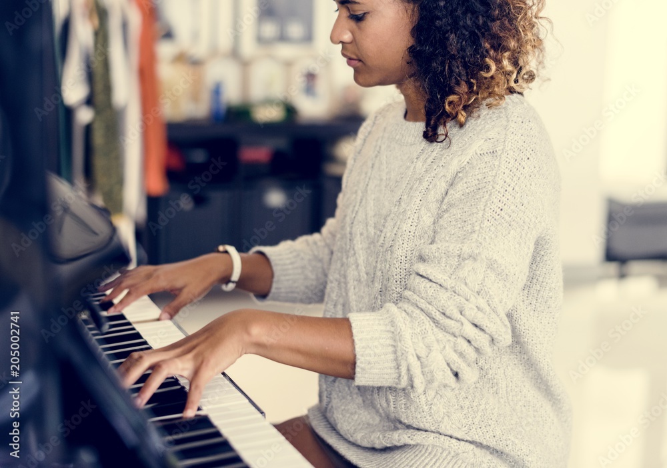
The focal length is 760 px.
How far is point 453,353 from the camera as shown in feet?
3.69

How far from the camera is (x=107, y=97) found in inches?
142

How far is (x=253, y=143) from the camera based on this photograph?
179 inches

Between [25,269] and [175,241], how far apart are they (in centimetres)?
365

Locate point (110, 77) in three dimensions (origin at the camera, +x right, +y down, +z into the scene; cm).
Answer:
(-106, -75, 362)

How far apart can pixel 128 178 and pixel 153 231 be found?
40 centimetres

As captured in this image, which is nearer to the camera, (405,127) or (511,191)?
(511,191)

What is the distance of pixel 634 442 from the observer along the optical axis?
9.43 ft

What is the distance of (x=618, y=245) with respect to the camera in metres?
4.82

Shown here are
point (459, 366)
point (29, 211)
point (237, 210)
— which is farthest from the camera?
point (237, 210)

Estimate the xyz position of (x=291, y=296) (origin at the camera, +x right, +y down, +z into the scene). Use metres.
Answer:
(-0.09, 0.13, 1.64)

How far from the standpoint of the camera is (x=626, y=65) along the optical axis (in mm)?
4852

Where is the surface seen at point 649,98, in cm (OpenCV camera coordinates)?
(205, -88, 493)

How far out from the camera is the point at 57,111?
1.51ft

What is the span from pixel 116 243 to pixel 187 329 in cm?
236

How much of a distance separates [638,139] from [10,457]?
16.5ft

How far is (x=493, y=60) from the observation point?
129cm

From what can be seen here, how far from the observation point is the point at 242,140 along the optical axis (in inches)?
167

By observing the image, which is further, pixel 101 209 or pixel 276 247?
pixel 276 247

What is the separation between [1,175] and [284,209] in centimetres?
389

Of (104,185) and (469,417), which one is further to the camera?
(104,185)

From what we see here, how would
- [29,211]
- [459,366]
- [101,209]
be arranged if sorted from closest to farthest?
[29,211]
[459,366]
[101,209]

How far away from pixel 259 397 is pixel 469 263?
212cm
